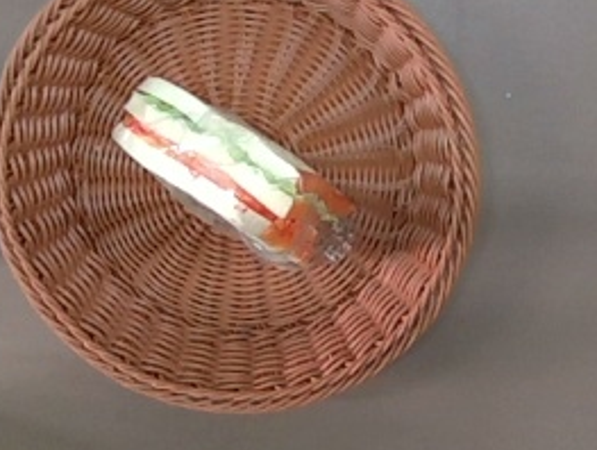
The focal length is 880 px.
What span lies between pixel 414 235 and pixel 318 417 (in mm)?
152

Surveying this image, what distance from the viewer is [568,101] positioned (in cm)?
55.4

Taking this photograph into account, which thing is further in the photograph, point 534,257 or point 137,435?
point 137,435

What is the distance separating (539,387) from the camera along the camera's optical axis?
598 mm

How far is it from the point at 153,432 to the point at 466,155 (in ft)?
0.975

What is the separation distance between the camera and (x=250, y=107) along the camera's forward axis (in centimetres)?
56.0

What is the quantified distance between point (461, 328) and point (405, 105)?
15.9 centimetres

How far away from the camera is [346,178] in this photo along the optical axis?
56.7cm

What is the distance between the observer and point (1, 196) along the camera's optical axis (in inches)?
21.42

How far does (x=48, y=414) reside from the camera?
0.637 metres

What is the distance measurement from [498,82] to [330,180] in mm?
125

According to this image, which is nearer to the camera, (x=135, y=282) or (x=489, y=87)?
(x=489, y=87)

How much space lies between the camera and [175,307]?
0.597m

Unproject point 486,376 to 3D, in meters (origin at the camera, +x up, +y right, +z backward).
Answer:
(-0.103, 0.130, -0.600)

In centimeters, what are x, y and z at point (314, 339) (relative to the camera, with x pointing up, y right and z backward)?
(-7.4, 1.2, -57.8)

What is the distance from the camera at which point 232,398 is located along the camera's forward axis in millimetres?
558

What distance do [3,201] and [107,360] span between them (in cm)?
11.6

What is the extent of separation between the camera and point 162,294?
0.596 metres

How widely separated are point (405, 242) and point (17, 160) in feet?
0.801

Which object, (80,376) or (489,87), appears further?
(80,376)

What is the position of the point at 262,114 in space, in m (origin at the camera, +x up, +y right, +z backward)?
(0.070, -0.022, -0.561)
